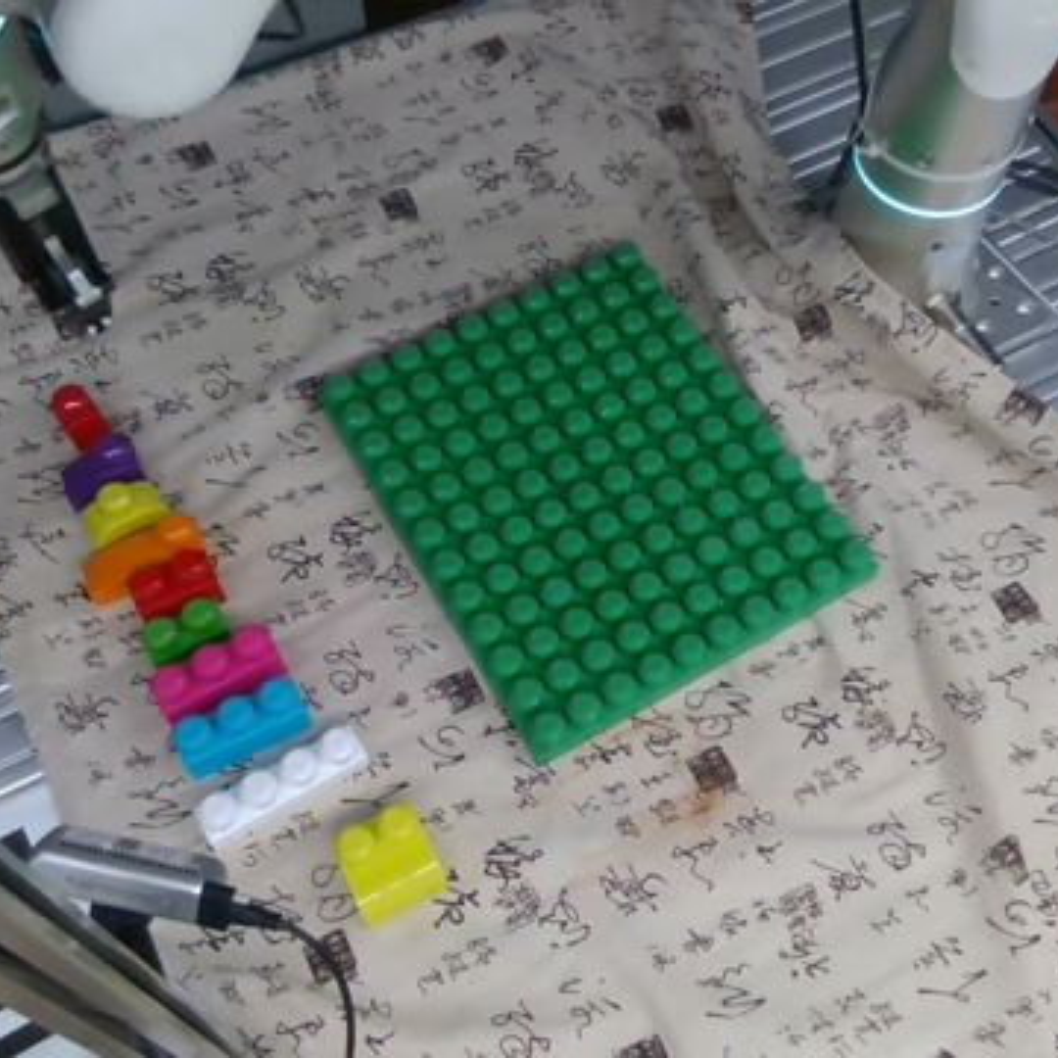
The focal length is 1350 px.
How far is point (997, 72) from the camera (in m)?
0.941
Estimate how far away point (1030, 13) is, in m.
0.892
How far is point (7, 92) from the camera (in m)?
0.797
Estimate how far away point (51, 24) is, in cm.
66.6
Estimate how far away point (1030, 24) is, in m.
0.902
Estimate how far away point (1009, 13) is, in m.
0.886
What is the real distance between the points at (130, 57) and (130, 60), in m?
0.002
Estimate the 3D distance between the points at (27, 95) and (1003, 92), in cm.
65.2
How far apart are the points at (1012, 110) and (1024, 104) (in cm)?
1.1
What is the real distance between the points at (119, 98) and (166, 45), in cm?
4.0
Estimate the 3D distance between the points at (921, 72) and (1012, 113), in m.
0.076
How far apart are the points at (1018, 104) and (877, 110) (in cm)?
10.6
